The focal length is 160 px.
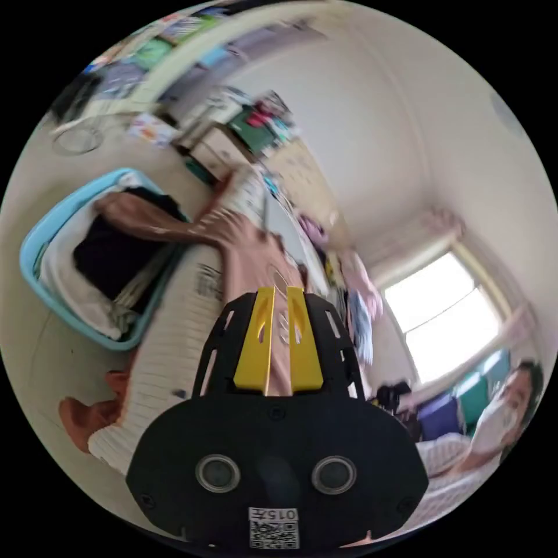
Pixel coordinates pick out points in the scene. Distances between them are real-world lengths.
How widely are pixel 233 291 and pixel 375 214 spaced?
3.194m

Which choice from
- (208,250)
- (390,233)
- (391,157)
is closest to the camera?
(208,250)

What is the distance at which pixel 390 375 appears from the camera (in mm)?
1658

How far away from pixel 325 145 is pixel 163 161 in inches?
81.34

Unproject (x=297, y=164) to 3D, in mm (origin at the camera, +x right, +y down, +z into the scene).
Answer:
(236, -1670, 1900)

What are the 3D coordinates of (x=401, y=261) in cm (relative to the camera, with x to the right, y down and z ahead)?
(198.3, -38.0, 222.4)

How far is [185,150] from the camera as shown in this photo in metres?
1.262

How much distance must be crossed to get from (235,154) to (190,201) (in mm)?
713

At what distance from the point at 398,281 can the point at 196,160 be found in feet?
11.304

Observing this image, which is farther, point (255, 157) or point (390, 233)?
point (390, 233)

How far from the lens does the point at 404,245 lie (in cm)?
228.7

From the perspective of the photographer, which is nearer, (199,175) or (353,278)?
(199,175)

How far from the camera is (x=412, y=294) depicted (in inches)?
87.32

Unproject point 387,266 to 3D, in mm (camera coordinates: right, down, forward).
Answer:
(1767, -297, 2343)

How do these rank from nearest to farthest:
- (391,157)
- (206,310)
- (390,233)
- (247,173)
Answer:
(206,310) → (247,173) → (391,157) → (390,233)

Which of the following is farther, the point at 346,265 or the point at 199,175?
the point at 346,265

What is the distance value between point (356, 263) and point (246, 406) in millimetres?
2335

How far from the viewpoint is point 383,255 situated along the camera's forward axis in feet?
8.128

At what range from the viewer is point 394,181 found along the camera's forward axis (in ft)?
6.858

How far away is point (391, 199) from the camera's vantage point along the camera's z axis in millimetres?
2340

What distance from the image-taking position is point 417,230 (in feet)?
7.326

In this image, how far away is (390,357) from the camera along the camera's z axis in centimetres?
181.2

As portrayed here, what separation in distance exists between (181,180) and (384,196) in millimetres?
3069
